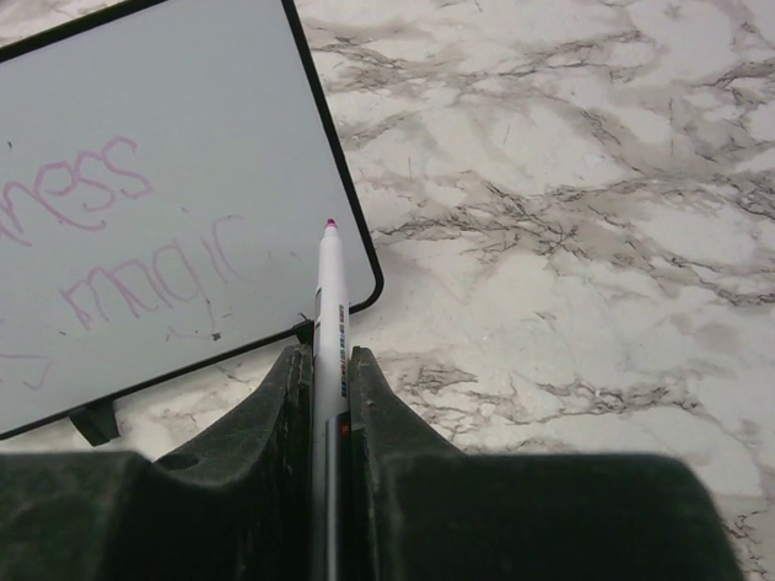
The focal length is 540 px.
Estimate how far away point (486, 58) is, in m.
0.455
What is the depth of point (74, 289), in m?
0.315
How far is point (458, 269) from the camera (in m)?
0.390
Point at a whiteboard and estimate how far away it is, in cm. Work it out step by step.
Position in the image: (87, 194)
Edges: (21, 43), (143, 385)
Apparent size = √((143 − 21)² + (385 − 43)²) = 363 px
Physical size ≈ 21.0 cm
Depth = focal length × physical size / apparent size = 540 × 21.0 / 363 = 31.2 cm
